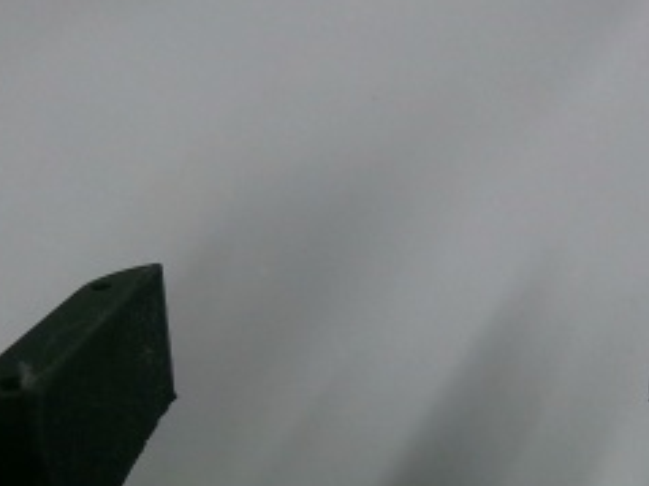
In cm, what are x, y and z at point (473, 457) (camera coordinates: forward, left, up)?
(13.9, -3.6, -5.2)

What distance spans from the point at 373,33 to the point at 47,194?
111 millimetres

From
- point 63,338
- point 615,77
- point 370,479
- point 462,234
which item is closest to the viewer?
point 63,338

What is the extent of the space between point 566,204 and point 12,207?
0.508 feet

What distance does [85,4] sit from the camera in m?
0.194

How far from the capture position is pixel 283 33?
193 millimetres

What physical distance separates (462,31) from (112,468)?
17.2cm

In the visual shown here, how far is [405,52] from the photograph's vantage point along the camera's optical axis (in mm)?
192

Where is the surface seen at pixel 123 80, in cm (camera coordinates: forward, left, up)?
(18.2, 6.0, 4.9)

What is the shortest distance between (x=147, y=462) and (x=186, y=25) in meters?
0.132

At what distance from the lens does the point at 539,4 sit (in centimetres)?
20.4

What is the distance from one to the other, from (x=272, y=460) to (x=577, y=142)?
0.129m

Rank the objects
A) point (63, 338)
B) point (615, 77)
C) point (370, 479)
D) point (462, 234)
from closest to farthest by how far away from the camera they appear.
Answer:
1. point (63, 338)
2. point (370, 479)
3. point (462, 234)
4. point (615, 77)

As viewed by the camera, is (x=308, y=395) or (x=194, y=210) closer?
(x=308, y=395)

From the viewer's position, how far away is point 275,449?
0.138 metres

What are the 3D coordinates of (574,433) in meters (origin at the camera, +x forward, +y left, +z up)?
(0.142, -0.062, -0.047)

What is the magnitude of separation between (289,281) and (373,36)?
0.296 feet

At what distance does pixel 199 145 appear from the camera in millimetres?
173

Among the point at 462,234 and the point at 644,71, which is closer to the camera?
the point at 462,234

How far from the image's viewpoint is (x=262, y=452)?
0.452ft

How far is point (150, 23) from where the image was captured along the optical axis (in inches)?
7.57

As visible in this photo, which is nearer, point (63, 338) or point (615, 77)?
point (63, 338)

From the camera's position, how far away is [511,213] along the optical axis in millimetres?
168
